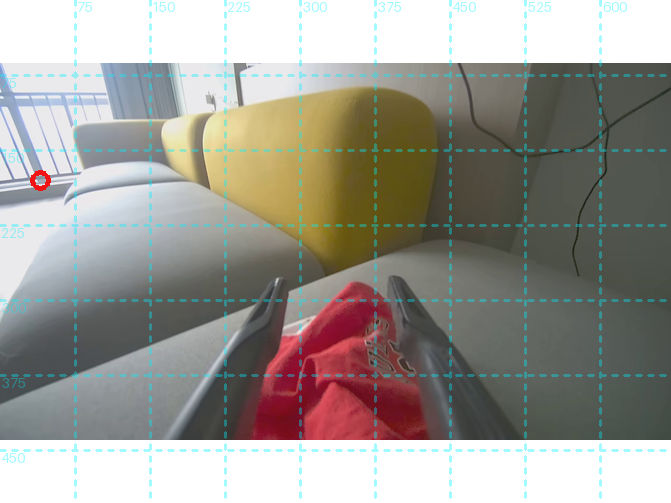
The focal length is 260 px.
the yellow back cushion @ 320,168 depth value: 21.3 inches
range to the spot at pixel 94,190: 43.3 inches
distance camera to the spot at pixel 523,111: 18.6 inches
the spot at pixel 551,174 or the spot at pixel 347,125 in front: the spot at pixel 347,125
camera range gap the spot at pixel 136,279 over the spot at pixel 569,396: 8.6 inches
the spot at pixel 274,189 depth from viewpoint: 28.1 inches
